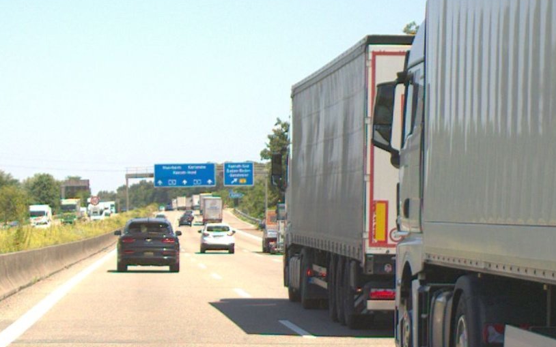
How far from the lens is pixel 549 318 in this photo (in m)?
16.6

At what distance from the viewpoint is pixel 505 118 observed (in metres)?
17.1

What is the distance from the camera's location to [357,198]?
115 ft

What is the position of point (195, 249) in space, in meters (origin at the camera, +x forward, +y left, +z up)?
(72.20, 2.57, -2.35)

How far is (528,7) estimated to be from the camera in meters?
16.3

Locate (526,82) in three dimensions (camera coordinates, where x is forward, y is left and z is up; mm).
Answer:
(16187, -1704, 619)

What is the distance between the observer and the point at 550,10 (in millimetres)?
15152

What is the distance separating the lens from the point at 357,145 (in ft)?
118

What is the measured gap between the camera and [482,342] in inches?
710

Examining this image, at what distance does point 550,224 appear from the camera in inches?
595

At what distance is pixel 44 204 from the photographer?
6279 cm

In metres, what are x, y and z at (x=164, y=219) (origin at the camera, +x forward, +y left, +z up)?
(72.49, 3.51, -1.44)
